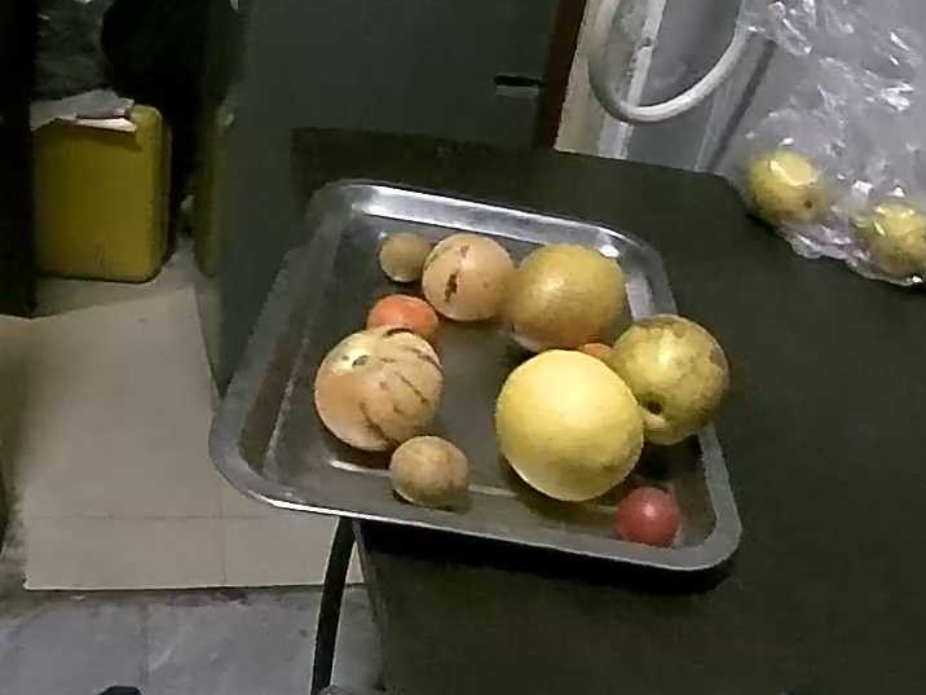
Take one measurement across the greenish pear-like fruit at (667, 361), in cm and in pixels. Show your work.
True size ≈ 5.0 cm
Endpoints: (647, 320), (701, 429)
Size in the image = √((701 - 647)² + (429 - 320)²) = 122 px
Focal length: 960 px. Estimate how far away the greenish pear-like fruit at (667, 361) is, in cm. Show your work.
Depth = focal length × true size / size in the image = 960 × 5.0 / 122 = 39.3 cm
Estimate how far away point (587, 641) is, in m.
0.326
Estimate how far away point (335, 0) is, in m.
1.208
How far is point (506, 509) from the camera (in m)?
0.374
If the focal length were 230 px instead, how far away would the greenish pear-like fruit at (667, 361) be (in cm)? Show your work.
Depth = focal length × true size / size in the image = 230 × 5.0 / 122 = 9.4 cm
